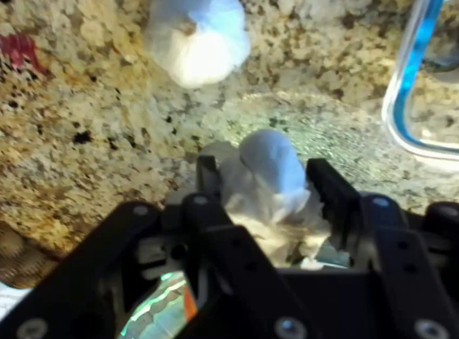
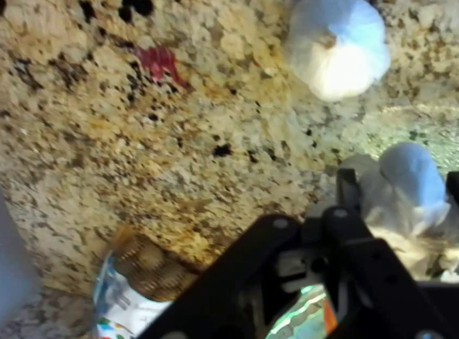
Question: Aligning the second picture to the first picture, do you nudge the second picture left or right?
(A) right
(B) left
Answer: B

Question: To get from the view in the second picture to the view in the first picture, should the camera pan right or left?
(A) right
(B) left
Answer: A

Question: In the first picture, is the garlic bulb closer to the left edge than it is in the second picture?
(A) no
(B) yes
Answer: B

